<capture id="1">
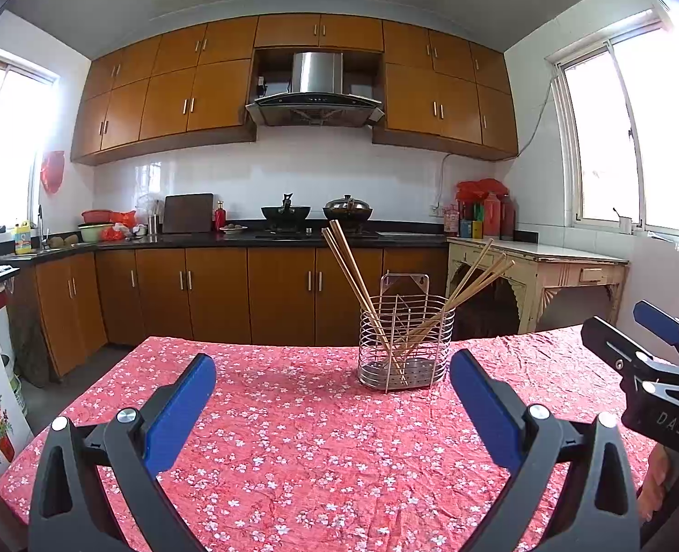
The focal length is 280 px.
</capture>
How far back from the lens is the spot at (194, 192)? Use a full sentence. The spot at (194, 192) appears at a camera distance of 190 cm.
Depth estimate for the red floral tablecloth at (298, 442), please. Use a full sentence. The distance between the lens and the red floral tablecloth at (298, 442) is 29 cm.
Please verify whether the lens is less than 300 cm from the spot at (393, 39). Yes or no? Yes
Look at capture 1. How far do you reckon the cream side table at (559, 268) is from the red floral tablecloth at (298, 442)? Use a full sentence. As the crow flies, the cream side table at (559, 268) to the red floral tablecloth at (298, 442) is 104 cm.
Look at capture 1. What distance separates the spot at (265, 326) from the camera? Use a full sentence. Seen from the camera, the spot at (265, 326) lies at a depth of 157 cm.
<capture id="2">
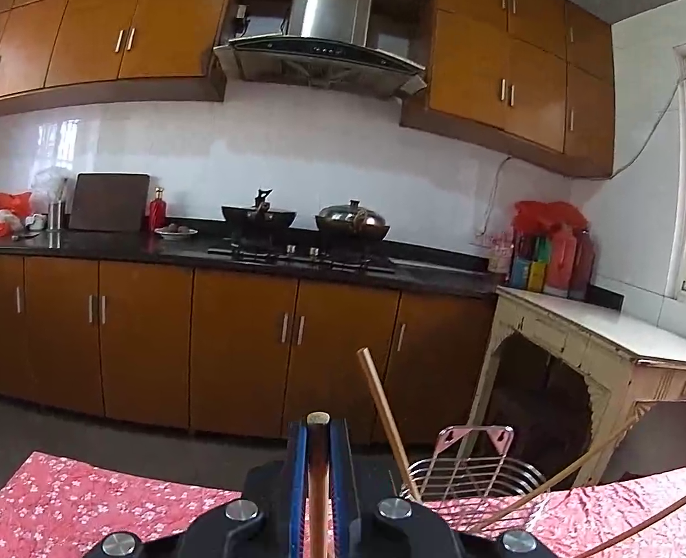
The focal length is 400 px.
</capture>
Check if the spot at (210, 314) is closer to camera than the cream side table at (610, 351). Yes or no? No
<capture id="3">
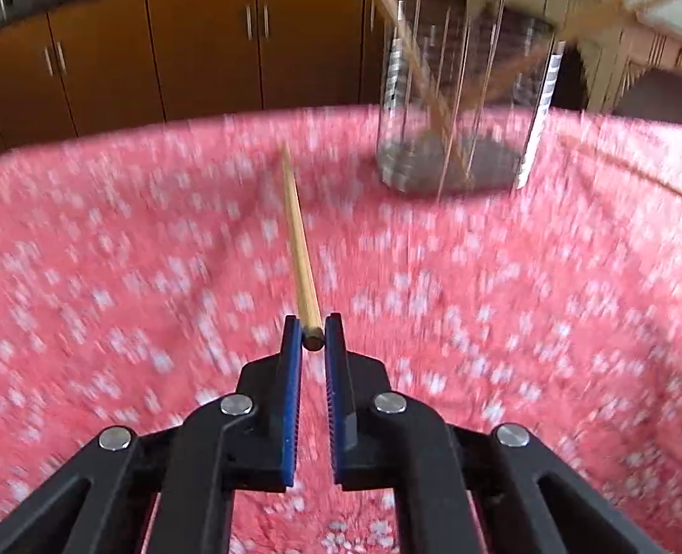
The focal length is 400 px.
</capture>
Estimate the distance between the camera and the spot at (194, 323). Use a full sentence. In this image, the depth of the spot at (194, 323) is roughly 21 cm.
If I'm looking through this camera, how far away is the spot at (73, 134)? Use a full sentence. The spot at (73, 134) has a depth from the camera of 120 cm.
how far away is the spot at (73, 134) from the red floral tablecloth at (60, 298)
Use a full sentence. A straight line from the red floral tablecloth at (60, 298) to the spot at (73, 134) would be 141 cm long.
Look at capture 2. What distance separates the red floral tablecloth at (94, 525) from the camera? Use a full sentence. In camera coordinates, the red floral tablecloth at (94, 525) has a depth of 30 cm.
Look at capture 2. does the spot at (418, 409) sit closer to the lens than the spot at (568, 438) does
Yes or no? No
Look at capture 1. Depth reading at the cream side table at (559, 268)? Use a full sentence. Seen from the camera, the cream side table at (559, 268) lies at a depth of 82 cm.
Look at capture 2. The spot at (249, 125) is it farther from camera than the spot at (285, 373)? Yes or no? Yes
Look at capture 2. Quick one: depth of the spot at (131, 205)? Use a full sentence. The distance between the camera and the spot at (131, 205) comes out to 171 cm.
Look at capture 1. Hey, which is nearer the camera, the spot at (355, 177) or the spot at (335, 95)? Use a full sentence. For the spot at (355, 177) versus the spot at (335, 95), closer to the camera is the spot at (335, 95).
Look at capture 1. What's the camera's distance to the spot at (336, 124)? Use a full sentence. The camera is separated from the spot at (336, 124) by 187 cm.
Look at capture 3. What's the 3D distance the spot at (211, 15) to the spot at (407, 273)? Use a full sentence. Measured in 3D, the distance from the spot at (211, 15) to the spot at (407, 273) is 125 cm.
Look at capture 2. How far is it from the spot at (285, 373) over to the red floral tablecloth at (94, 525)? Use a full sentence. The vector from the spot at (285, 373) to the red floral tablecloth at (94, 525) has a length of 116 cm.
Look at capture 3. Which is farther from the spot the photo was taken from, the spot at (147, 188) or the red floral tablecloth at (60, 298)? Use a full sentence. Measured from the camera, the farther of the spot at (147, 188) and the red floral tablecloth at (60, 298) is the spot at (147, 188).
